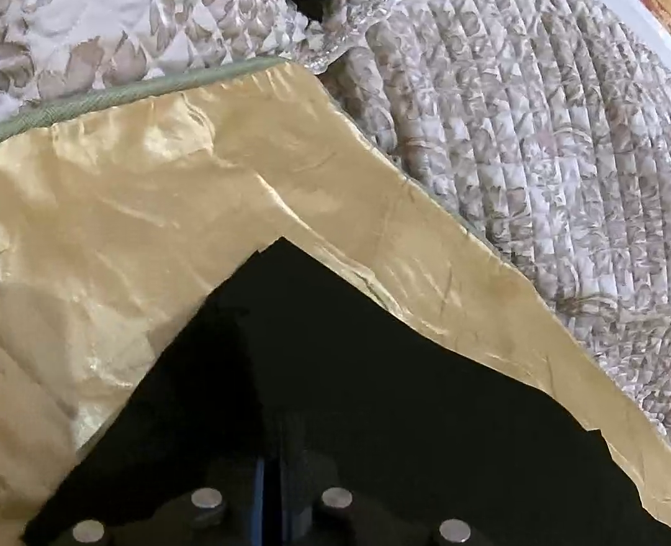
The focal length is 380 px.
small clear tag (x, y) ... no small clear tag in this image
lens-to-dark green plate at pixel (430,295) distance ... not in view
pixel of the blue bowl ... can't see any blue bowl
distance between the surface at (109,100) and the surface at (230,316) ... 14.0 cm
gold satin sheet (x, y) ... (57,266)
